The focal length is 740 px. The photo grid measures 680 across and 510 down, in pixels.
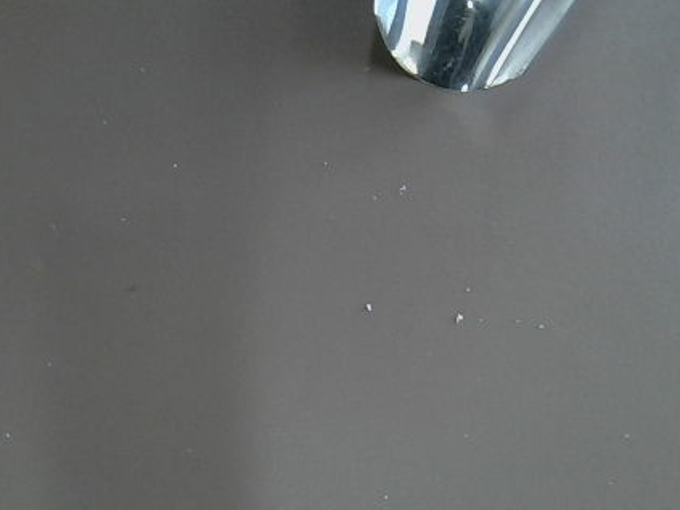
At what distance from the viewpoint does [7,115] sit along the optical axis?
0.331 meters

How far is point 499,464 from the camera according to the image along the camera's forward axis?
0.336 metres

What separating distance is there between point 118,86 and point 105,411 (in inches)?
5.74

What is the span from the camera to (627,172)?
0.333 meters

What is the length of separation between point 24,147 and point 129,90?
5.3 centimetres

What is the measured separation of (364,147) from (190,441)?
0.507 ft

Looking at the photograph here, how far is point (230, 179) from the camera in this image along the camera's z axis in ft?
1.090

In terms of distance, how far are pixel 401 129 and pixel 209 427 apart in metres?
0.159

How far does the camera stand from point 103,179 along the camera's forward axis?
1.089 feet

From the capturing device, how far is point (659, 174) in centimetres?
33.4

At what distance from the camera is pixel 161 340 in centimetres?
33.3

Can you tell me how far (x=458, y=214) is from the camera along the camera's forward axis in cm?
33.3

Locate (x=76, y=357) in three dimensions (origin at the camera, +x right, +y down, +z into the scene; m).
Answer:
(-0.120, 0.047, 0.333)

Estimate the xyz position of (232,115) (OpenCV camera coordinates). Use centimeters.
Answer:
(-4.8, -6.2, 33.2)

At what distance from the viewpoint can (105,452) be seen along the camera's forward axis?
13.16 inches

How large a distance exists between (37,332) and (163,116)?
113 mm

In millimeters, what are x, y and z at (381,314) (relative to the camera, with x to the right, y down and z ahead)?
(19, 27, 334)

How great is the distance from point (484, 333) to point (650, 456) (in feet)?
0.310
